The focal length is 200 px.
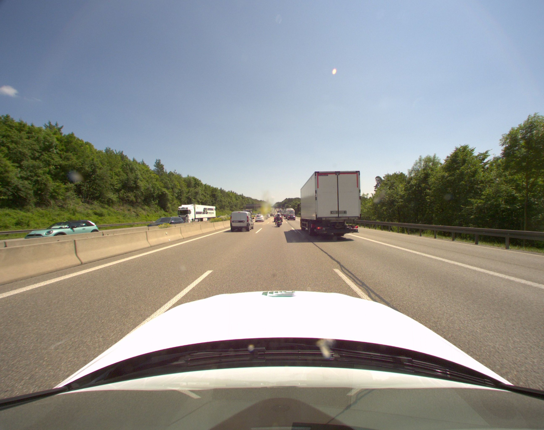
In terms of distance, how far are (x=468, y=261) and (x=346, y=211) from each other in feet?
18.9

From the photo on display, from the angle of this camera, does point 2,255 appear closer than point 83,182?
Yes

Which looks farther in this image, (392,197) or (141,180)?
(141,180)

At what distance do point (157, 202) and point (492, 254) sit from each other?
69.0 m

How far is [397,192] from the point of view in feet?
89.1

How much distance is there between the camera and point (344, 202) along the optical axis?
11311mm

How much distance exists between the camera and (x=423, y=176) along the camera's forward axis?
2381cm

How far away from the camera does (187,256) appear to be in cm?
759

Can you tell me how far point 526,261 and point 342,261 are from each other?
5.45 metres

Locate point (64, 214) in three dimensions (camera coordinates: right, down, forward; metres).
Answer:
(-32.45, 0.12, 31.22)

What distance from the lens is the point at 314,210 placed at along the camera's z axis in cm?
1232

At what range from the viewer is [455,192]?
19215 millimetres

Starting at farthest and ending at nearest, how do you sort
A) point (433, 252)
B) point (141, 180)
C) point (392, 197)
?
point (141, 180)
point (392, 197)
point (433, 252)

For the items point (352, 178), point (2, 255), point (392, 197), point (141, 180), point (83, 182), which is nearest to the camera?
point (2, 255)

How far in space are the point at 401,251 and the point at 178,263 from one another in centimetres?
815

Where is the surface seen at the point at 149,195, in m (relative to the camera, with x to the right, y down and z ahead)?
(-35.05, -5.01, 56.30)

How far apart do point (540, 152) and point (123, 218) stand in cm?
5618

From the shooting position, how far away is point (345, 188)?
1134 centimetres

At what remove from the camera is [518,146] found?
1476 cm

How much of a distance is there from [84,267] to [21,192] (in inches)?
1337

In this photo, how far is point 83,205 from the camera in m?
37.9

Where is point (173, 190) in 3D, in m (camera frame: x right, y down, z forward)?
(-35.29, -7.77, 69.96)

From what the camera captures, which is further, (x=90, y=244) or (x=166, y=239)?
(x=166, y=239)
